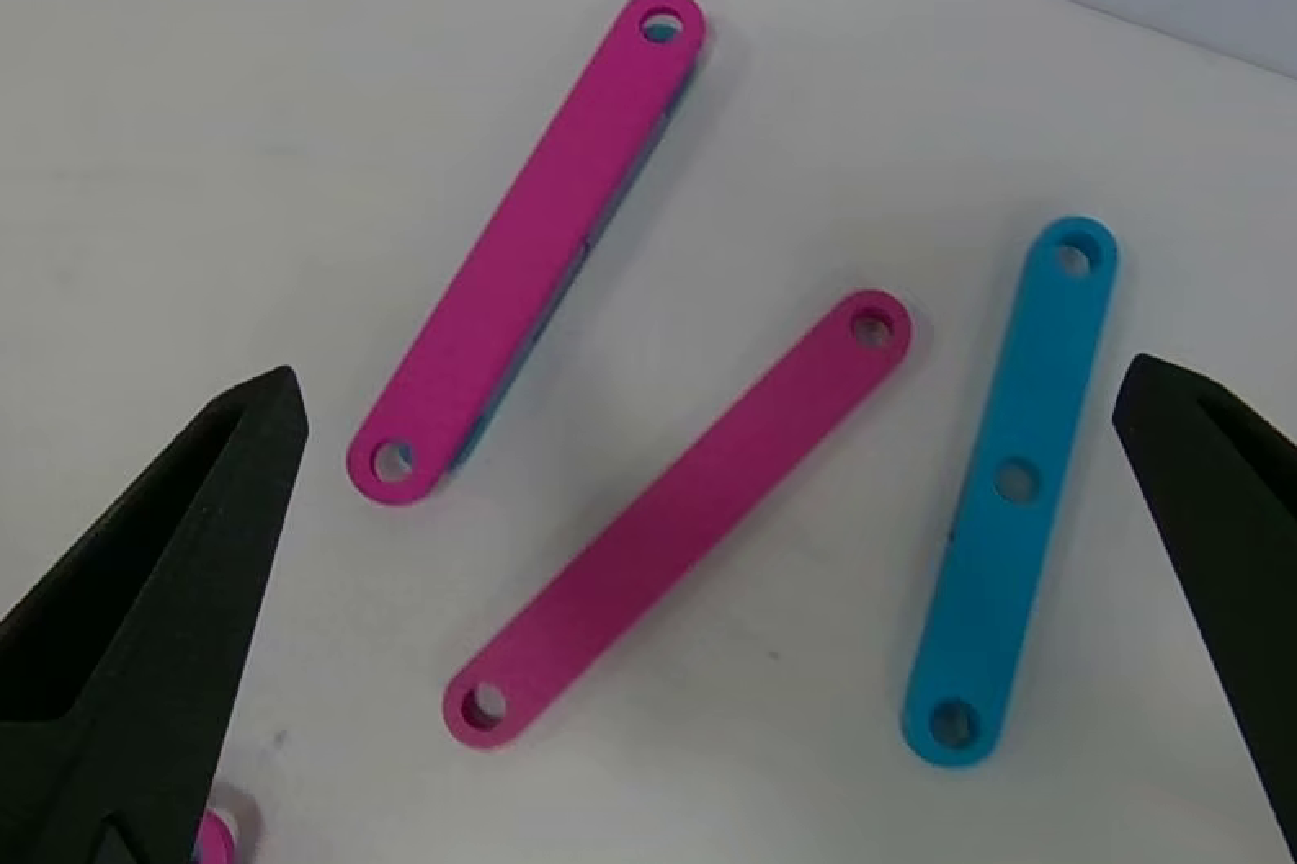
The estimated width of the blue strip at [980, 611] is 1.9 cm.
